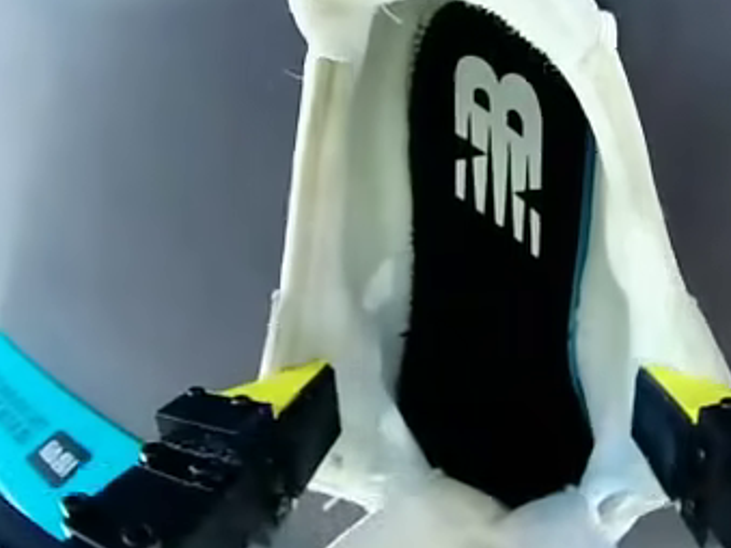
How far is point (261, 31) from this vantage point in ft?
0.601

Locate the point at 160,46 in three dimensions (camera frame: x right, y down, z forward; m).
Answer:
(-0.118, -0.112, 0.207)

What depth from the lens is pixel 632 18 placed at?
126 millimetres

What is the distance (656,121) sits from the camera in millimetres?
138

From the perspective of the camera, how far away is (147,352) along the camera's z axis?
0.299 metres

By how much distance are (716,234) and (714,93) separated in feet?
0.191

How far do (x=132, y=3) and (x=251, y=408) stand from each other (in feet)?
0.792

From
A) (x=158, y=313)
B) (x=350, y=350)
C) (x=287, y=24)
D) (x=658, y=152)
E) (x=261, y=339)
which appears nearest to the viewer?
(x=350, y=350)

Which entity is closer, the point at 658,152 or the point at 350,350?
the point at 350,350

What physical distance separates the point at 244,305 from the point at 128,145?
116 millimetres

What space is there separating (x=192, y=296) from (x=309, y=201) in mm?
176

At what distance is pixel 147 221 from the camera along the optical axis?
25.1cm

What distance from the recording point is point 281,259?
22.2 centimetres

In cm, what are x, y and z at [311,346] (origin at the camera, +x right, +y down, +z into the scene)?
(-1.4, 1.8, 11.0)

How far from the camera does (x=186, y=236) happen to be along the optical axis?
0.793 feet

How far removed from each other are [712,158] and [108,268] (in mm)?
351

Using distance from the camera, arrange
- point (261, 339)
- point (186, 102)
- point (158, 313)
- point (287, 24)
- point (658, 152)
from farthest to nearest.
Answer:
point (158, 313) → point (261, 339) → point (186, 102) → point (287, 24) → point (658, 152)

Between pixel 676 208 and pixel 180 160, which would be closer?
pixel 676 208

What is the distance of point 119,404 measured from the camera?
35.1cm

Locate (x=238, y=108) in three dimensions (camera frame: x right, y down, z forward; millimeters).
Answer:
(-63, -74, 201)

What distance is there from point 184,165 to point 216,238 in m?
0.042

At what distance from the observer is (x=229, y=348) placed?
10.25 inches

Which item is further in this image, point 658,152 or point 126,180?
point 126,180
